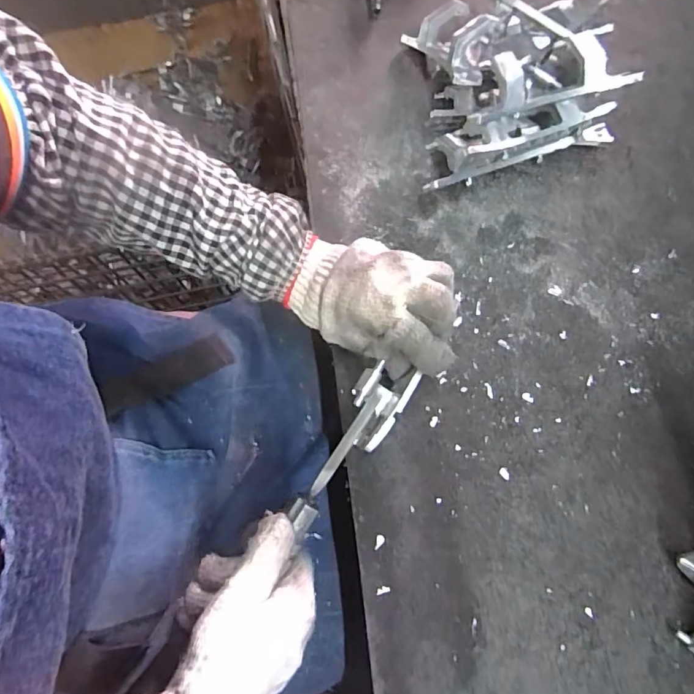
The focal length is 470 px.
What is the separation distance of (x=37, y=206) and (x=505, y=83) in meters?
0.374

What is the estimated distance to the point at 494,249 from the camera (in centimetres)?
43.3

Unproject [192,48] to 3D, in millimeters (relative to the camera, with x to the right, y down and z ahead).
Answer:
(-423, -825, 1310)

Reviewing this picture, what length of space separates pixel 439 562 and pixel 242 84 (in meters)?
1.262

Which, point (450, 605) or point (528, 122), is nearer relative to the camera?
point (450, 605)

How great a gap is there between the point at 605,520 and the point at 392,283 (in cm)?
24.5

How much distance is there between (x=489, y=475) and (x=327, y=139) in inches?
14.60

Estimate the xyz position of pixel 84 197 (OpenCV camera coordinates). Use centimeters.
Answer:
(-17.4, -10.0, 31.9)

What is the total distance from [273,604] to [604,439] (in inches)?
11.24

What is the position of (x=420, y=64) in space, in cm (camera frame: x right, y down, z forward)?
(8.2, -31.2, 51.3)

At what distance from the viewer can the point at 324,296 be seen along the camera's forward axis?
362 millimetres

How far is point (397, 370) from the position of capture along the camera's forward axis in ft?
1.275

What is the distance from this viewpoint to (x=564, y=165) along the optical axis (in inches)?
18.06

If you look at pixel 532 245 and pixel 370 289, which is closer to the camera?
pixel 370 289

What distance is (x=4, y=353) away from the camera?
0.708 ft

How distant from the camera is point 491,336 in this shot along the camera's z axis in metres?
0.409

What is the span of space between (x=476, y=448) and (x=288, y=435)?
0.186 m

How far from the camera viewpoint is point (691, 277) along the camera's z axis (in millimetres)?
418

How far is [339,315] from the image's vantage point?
0.361 m

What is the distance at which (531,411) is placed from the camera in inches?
15.13
